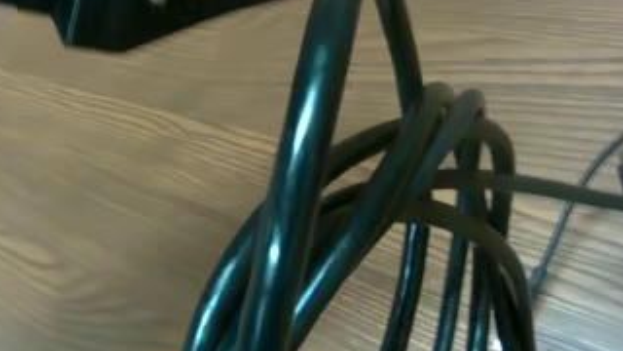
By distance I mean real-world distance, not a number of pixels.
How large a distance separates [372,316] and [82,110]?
38.2 cm

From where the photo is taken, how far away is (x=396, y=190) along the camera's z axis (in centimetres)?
9.4

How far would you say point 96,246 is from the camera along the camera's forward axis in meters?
0.519

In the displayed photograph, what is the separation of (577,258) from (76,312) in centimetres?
36.1

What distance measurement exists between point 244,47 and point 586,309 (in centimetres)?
35.2

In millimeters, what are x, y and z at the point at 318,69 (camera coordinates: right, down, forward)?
(1, -12, 73)

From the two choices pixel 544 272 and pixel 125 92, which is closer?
pixel 544 272

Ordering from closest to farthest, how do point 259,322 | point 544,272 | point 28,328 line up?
point 259,322 → point 544,272 → point 28,328

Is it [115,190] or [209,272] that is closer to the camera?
[209,272]

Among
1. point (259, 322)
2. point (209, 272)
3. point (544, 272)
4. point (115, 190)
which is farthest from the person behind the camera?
point (115, 190)

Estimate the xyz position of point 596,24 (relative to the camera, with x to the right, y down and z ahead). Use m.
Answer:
(0.188, -0.100, 0.449)

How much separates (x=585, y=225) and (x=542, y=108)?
0.087 meters

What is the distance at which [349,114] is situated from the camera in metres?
0.488

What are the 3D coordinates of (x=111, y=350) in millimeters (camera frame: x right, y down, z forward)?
(-150, 131, 458)

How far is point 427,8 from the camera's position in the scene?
51.4cm

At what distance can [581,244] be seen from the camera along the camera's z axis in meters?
0.379

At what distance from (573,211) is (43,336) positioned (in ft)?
1.305

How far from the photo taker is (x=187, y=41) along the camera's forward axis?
610 millimetres

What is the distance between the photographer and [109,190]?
1.791 ft

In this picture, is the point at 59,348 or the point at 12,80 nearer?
the point at 59,348

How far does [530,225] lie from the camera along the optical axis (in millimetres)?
395

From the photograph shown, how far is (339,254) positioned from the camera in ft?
0.279

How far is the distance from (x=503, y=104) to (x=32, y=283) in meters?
0.404
